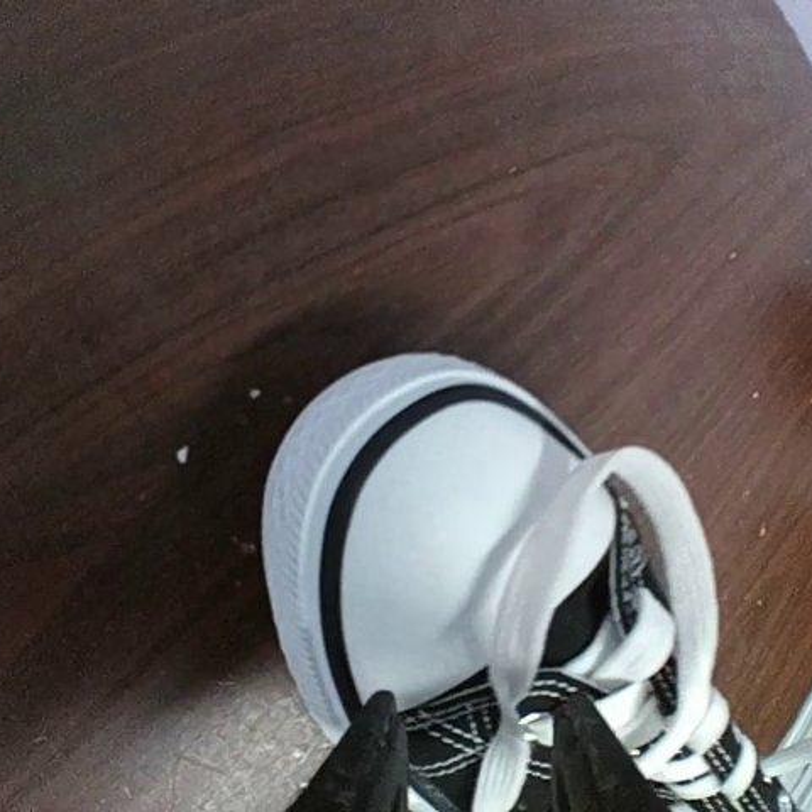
For the fingertips to be even with the shoe at (x=466, y=565), the arm must advance 0.8 inches.
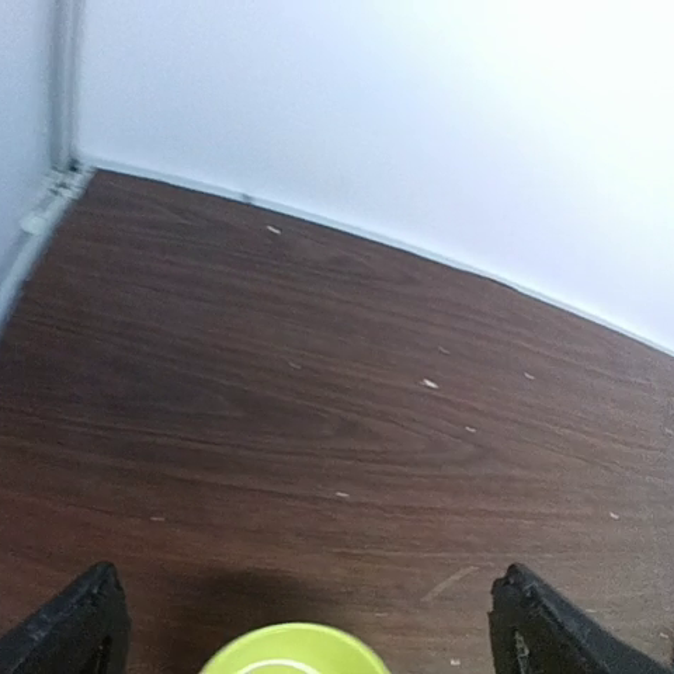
For the fingertips to be even with the green bowl at (x=291, y=646), the arm must advance 2.9 inches.
